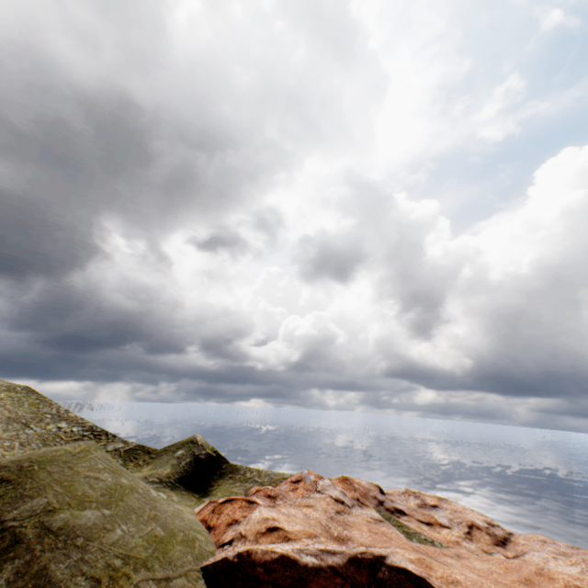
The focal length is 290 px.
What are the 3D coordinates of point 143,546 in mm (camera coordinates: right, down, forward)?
(-7021, 11788, 13742)

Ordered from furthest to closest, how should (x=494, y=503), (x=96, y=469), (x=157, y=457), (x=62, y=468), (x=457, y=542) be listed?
(x=494, y=503)
(x=157, y=457)
(x=457, y=542)
(x=96, y=469)
(x=62, y=468)

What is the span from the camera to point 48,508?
12.8 meters

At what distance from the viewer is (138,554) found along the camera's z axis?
13.2 metres

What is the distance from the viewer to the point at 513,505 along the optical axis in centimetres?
7462

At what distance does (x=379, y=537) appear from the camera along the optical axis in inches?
872

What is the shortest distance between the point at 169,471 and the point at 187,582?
2026 cm

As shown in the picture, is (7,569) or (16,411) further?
(16,411)

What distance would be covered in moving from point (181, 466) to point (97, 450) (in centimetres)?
1753

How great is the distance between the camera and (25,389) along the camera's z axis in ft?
145

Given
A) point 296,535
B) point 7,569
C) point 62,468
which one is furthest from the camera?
point 296,535

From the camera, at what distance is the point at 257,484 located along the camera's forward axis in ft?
102

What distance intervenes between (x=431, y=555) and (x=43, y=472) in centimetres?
2814

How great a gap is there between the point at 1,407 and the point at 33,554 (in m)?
37.3

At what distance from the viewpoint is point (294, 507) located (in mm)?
22297

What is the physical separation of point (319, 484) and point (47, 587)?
2121cm

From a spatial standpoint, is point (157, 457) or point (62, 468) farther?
point (157, 457)

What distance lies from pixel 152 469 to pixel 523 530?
75.4 meters

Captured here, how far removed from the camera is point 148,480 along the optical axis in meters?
28.4

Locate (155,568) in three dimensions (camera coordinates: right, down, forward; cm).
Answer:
(-622, 1233, 1322)

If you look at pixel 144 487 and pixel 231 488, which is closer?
pixel 144 487

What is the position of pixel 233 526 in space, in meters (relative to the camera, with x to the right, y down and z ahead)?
(-3.74, 14.47, 18.27)

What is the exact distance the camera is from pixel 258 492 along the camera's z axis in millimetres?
23156
